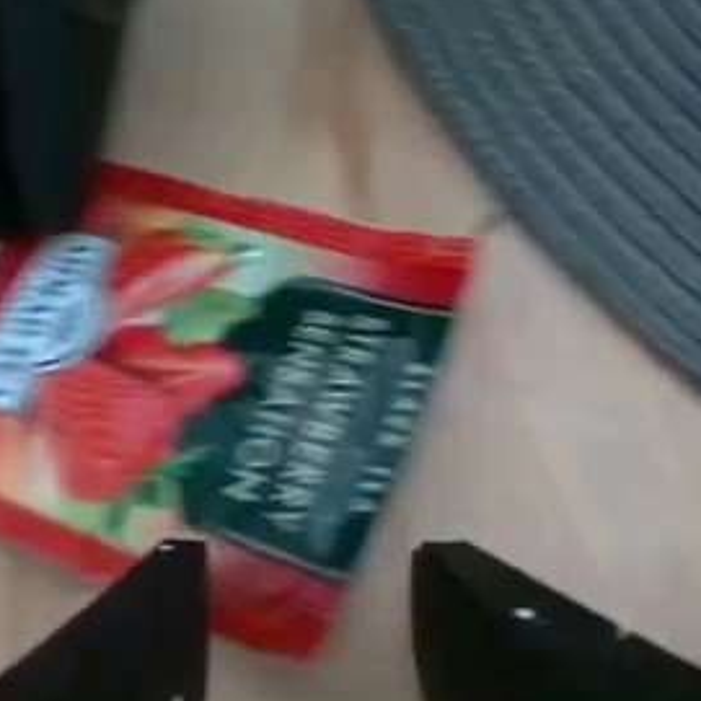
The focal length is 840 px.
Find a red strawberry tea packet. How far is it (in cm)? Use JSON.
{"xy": [169, 386], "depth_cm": 12.9}
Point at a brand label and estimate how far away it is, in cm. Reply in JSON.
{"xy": [45, 332], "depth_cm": 13.5}
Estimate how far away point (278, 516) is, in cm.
11.9
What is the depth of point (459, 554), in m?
0.10
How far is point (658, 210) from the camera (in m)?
0.12
